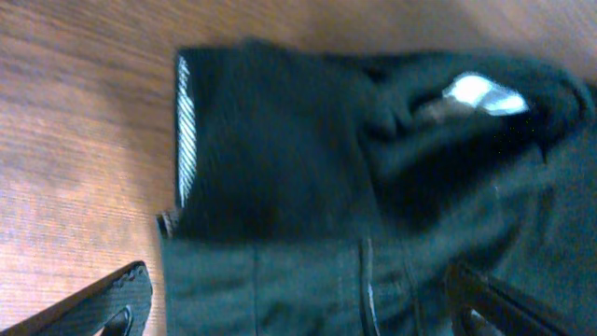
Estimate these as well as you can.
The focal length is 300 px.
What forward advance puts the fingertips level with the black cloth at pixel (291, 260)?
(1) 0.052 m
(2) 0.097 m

(1)

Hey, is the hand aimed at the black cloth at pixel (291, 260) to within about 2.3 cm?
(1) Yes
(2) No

(2)

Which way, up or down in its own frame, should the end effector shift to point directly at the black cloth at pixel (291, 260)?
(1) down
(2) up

(1)

